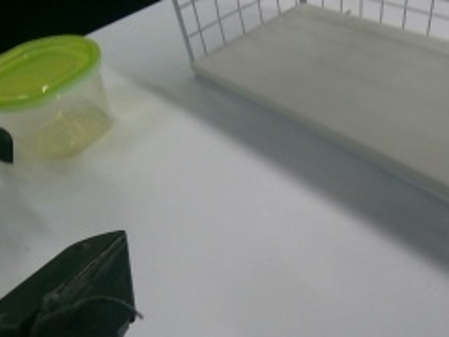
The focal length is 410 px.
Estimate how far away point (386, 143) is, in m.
0.270
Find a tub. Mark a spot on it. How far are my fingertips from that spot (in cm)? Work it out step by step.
Where the fingertips would meet: at (312, 248), depth ≈ 11.2 cm
Tub: at (45, 92), depth ≈ 29.1 cm
Ahead = object depth - fingertip depth = 29.1 - 11.2 = 17.9 cm
Right of the fingertips ≈ -17.7 cm
Down from the fingertips ≈ -10.1 cm
Straight-line distance = √(ahead² + right² + down²) = √(17.9² + (-17.7)² + (-10.1)²) = 27.1 cm
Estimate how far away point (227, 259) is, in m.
0.247
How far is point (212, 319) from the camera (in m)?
0.223
